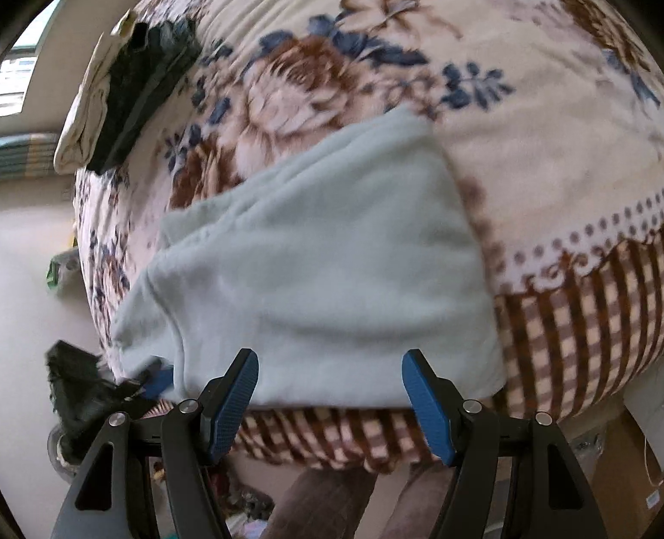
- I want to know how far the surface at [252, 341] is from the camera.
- 20.3 cm
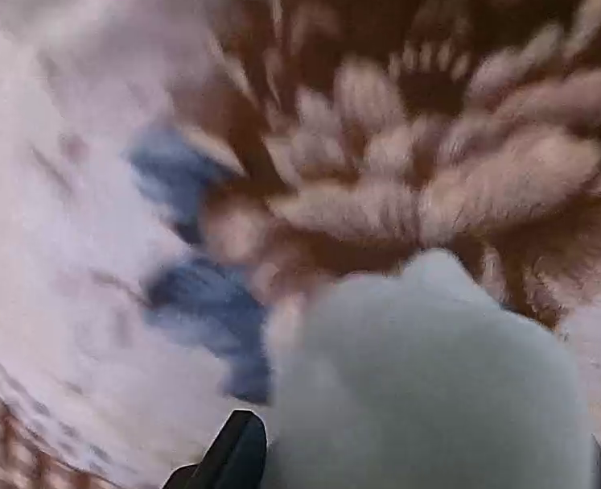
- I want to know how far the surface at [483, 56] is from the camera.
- 9.7 cm
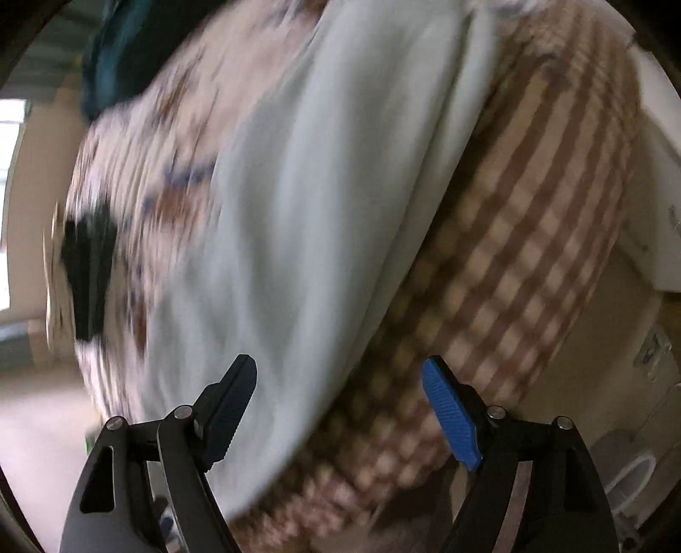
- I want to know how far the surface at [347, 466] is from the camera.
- 16.4 cm
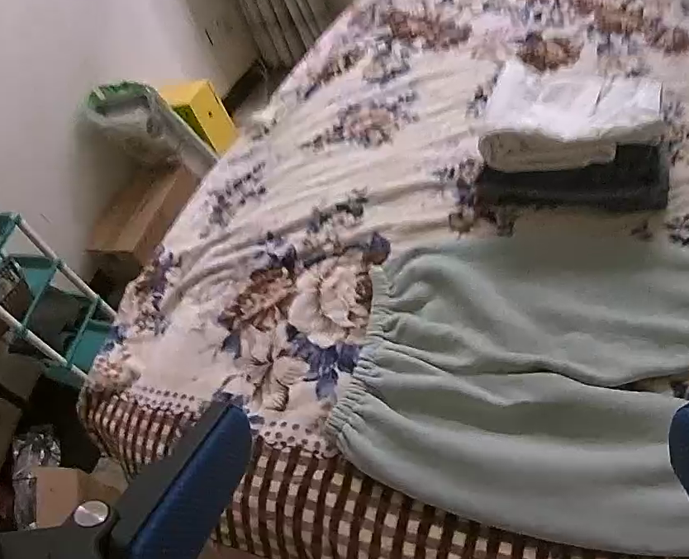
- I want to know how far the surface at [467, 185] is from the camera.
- 83.3 cm
